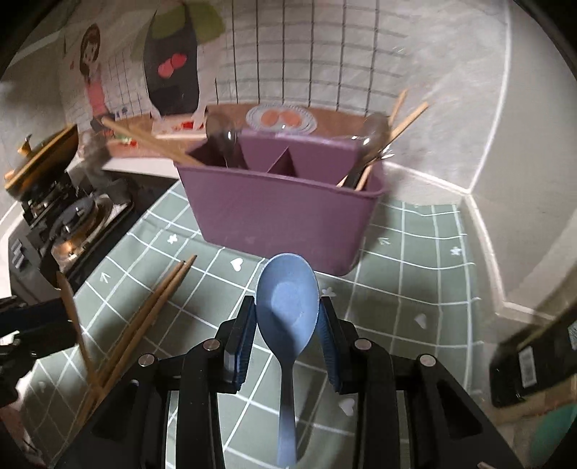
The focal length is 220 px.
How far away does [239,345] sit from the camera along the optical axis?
80 millimetres

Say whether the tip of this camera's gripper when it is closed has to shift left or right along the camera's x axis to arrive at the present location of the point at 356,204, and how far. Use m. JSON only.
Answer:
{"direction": "right", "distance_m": 0.048}

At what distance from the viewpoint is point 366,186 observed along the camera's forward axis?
19.0 centimetres

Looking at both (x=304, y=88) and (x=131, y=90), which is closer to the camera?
(x=304, y=88)

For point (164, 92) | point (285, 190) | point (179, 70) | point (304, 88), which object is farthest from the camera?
point (164, 92)

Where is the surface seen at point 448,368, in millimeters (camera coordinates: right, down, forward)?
(149, 114, 142)

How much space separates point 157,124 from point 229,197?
1.274ft

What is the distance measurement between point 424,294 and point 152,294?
29.2 centimetres

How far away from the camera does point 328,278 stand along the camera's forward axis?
0.221 m

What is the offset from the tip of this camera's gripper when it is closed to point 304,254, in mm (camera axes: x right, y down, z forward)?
(15, -27, 84)

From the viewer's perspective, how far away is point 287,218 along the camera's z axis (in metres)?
0.184

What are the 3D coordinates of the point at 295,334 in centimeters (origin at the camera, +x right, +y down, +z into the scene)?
(0.4, 4.7, 11.0)

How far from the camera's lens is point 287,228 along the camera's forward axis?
0.637 ft

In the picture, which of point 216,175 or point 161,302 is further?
point 161,302

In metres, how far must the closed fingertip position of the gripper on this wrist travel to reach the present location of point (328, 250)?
0.085

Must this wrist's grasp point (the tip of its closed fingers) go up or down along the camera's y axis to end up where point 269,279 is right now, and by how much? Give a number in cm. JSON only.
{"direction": "up", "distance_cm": 1.9}

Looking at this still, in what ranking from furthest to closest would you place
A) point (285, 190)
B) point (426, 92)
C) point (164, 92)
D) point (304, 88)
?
point (164, 92)
point (304, 88)
point (426, 92)
point (285, 190)

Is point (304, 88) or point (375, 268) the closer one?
point (375, 268)

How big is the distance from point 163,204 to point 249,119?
0.636ft

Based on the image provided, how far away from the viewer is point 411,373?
0.205 feet

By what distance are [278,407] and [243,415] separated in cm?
2.8

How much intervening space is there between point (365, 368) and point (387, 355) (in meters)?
0.011

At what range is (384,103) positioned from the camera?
0.230 m

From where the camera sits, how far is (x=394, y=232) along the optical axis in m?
0.266

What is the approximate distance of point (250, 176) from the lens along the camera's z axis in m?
0.163

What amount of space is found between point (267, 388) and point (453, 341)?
0.179 metres

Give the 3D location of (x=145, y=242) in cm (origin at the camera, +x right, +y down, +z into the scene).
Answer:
(-19.0, -0.3, 25.4)
